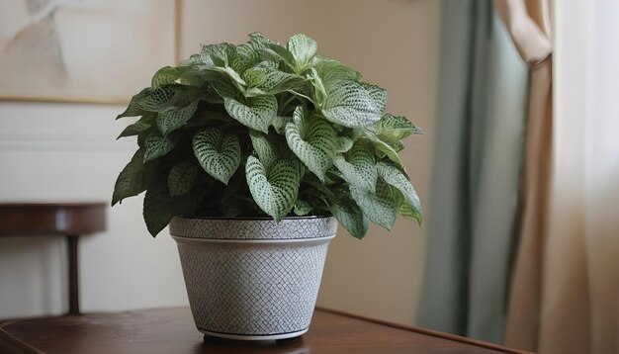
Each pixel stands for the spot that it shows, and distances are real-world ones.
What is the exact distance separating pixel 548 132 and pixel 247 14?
127 cm

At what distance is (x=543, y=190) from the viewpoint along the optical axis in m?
2.01

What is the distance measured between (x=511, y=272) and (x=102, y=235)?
1.37m

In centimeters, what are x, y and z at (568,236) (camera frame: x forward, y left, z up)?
(190, -61, -14)

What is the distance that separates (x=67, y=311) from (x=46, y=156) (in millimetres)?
504

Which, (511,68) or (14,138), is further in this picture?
(14,138)

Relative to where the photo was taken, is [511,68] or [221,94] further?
[511,68]

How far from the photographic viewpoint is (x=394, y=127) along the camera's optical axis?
4.06 ft

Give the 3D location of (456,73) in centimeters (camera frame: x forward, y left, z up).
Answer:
(235, -43, 30)

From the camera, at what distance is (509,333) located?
203cm

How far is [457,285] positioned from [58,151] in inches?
52.4

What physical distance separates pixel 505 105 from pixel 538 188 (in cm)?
25

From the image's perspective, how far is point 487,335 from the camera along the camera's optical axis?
2145 mm

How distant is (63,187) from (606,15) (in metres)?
1.73

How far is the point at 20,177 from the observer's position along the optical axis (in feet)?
8.50

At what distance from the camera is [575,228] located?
191 centimetres

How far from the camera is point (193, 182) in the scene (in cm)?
115

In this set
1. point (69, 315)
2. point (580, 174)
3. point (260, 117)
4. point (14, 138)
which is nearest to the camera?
point (260, 117)

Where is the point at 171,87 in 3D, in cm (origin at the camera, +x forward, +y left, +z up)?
(119, 20, 13)

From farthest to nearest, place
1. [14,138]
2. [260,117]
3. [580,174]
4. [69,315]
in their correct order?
[14,138] → [580,174] → [69,315] → [260,117]

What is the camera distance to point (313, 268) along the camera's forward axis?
119cm

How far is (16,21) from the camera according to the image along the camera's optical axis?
8.42 ft

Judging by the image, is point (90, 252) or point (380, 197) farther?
point (90, 252)
